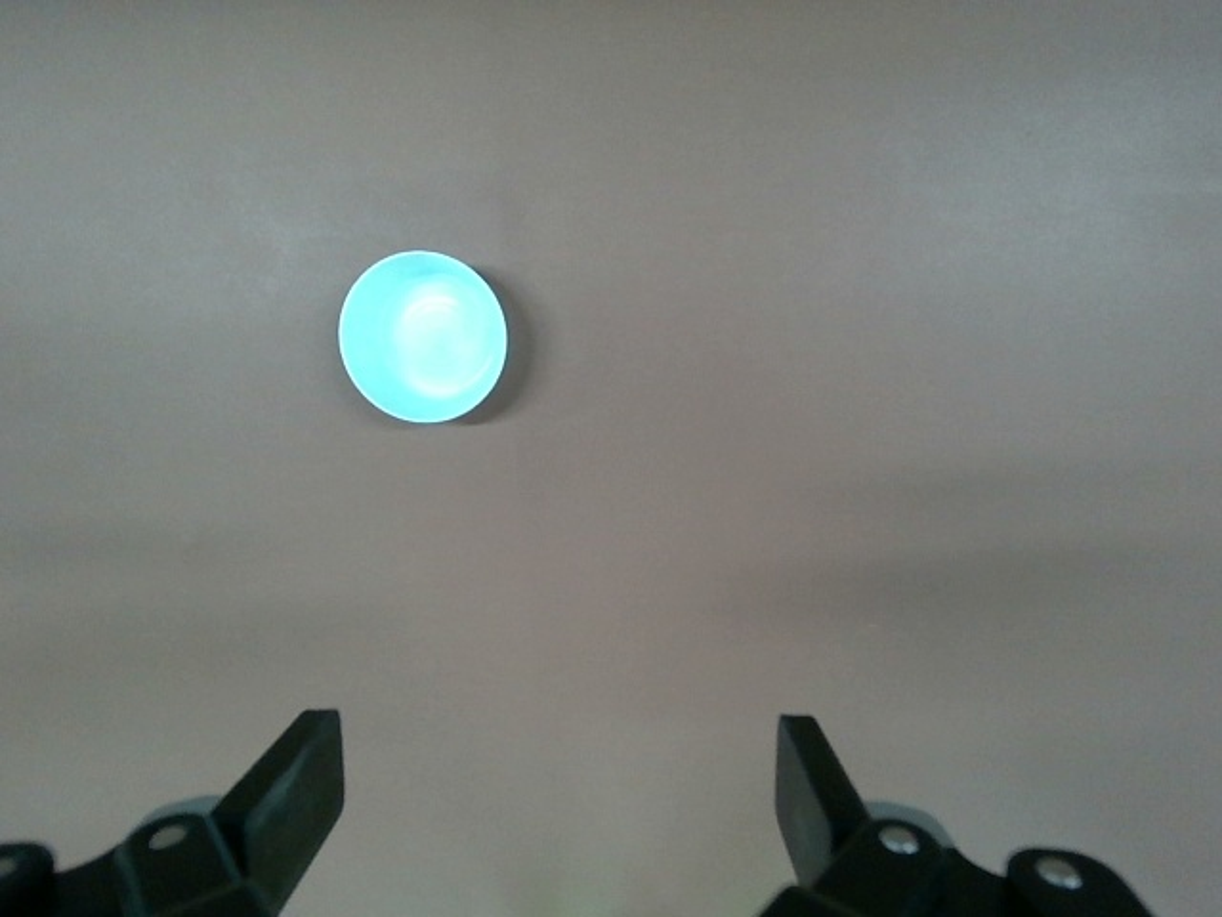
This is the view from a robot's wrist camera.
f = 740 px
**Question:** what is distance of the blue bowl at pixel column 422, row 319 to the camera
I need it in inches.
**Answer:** 21.8 inches

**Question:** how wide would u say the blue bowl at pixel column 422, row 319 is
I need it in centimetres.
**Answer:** 12.1 centimetres

